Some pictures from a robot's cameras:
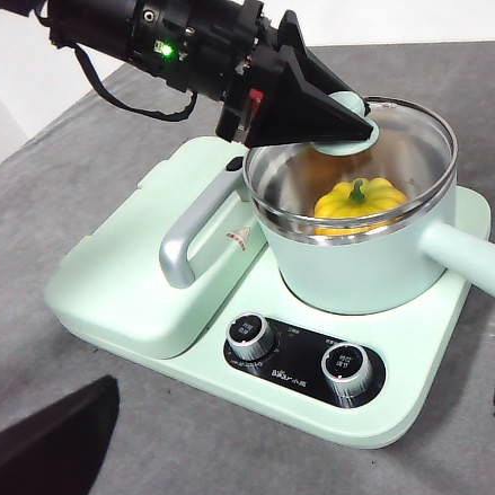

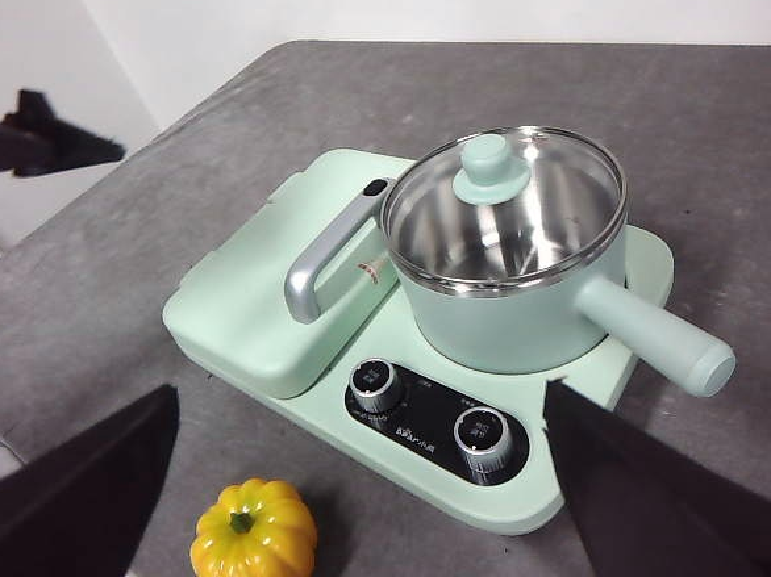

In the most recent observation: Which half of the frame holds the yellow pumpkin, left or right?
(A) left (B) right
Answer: A
